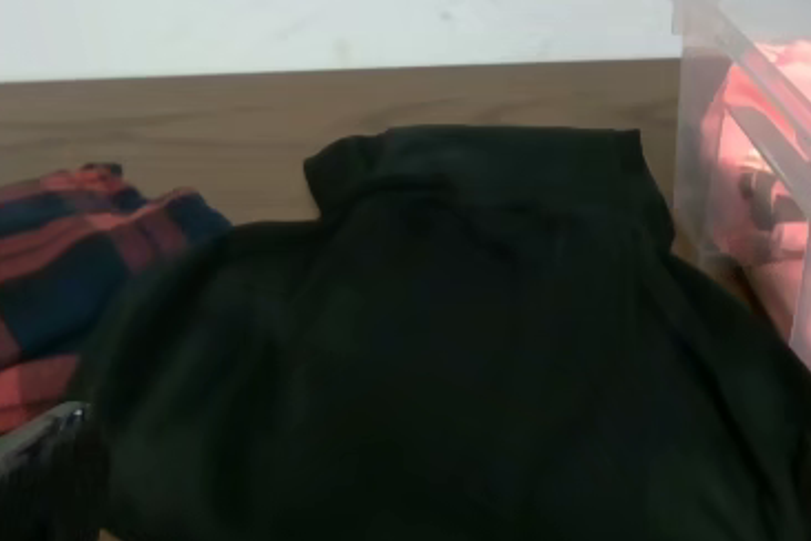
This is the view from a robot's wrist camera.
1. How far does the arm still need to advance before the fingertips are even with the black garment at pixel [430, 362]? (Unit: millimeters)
148 millimeters
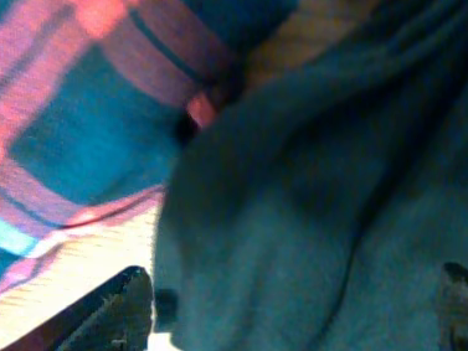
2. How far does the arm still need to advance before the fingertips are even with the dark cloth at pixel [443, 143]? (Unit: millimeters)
34 millimeters
